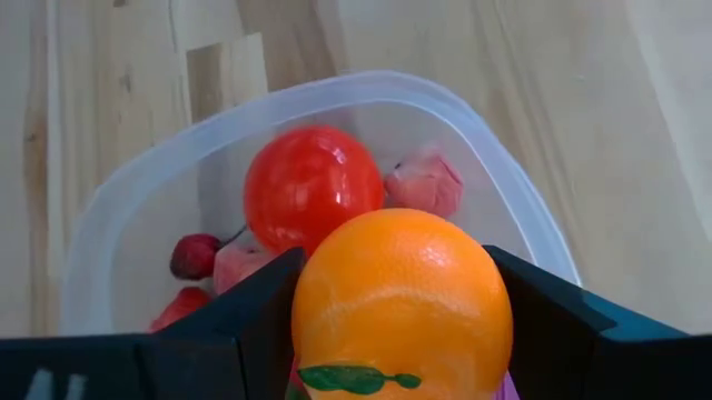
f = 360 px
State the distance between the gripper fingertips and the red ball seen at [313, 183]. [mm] Roughly 39mm.
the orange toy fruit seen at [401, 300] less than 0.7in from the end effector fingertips no
